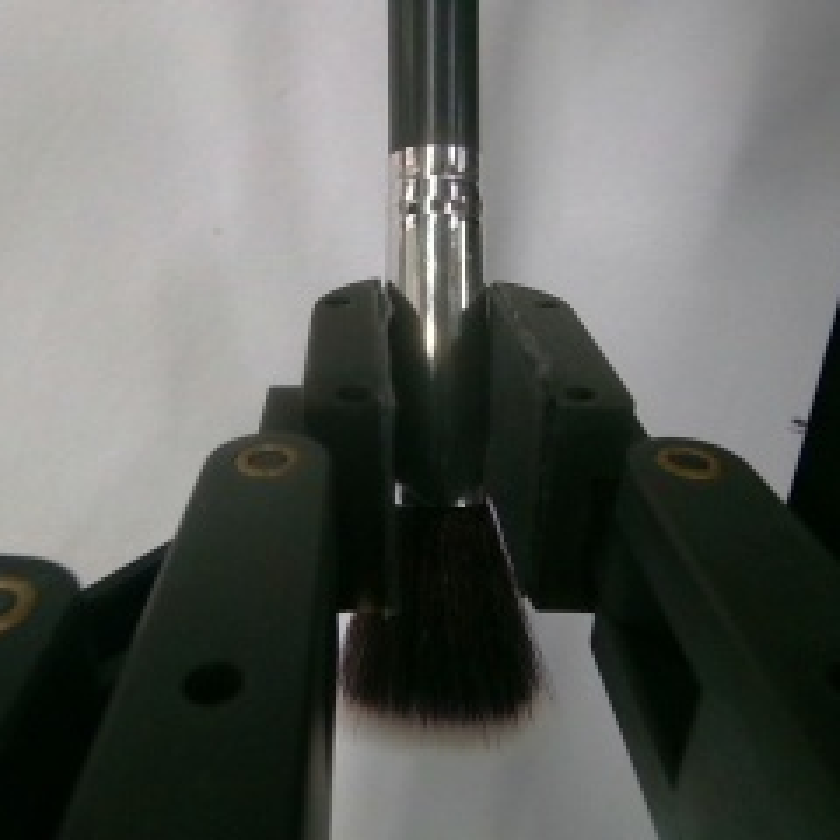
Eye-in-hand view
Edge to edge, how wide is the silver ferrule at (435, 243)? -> About 1.1 centimetres.
